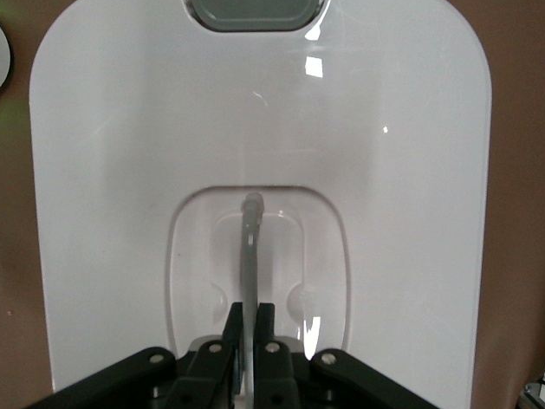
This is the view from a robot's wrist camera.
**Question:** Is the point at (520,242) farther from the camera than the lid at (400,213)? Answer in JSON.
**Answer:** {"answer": true}

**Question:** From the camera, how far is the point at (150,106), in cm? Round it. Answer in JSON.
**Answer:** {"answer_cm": 16}

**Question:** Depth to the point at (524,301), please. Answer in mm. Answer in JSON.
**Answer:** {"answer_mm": 528}

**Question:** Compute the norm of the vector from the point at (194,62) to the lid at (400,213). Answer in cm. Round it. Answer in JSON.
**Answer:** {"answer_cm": 12}

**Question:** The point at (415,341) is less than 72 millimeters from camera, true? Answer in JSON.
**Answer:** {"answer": false}

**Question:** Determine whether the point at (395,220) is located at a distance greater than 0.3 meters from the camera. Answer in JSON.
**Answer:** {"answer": false}

